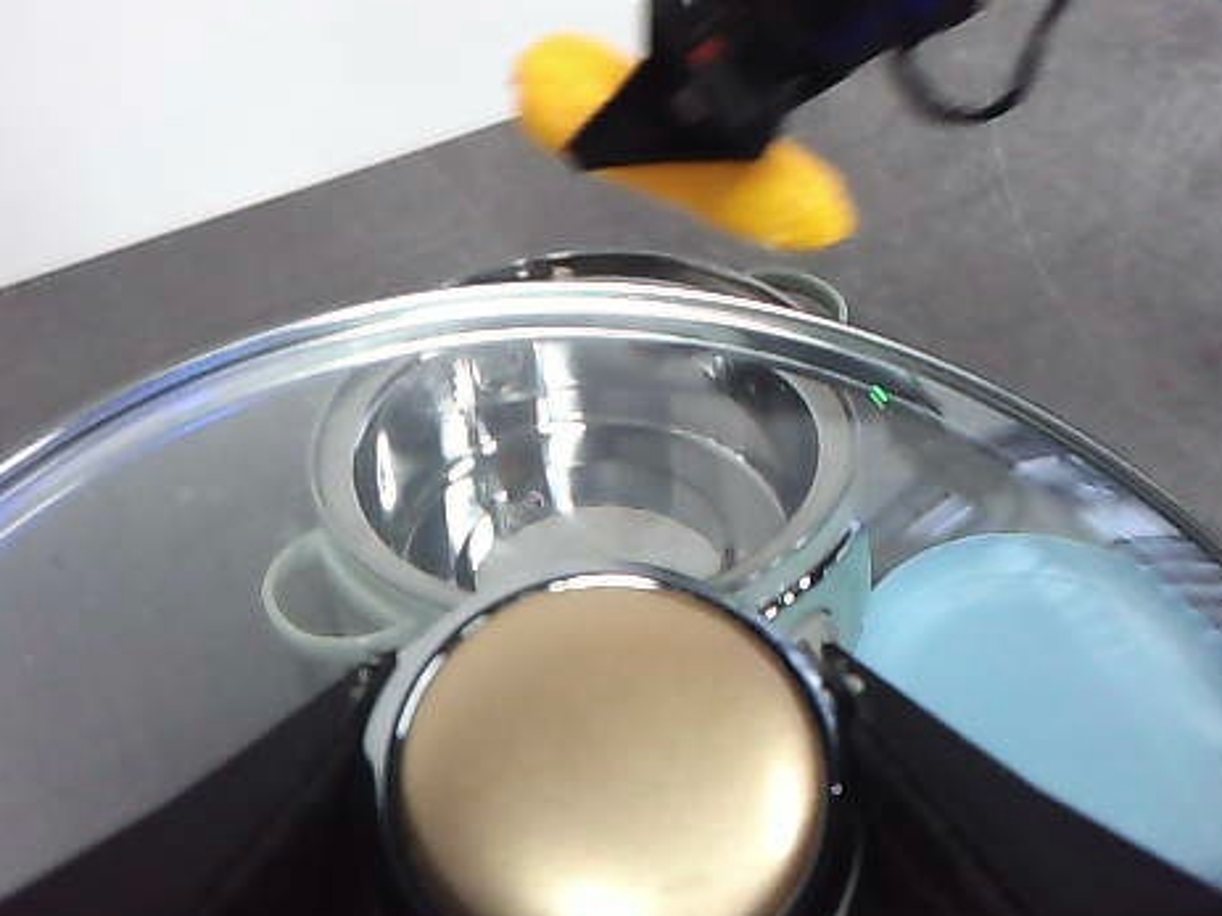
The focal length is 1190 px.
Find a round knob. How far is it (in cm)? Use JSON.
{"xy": [613, 758], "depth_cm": 10.0}
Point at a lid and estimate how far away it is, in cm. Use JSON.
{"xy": [159, 582], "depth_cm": 18.8}
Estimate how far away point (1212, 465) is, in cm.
65.5
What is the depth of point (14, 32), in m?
0.759
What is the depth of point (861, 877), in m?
0.108
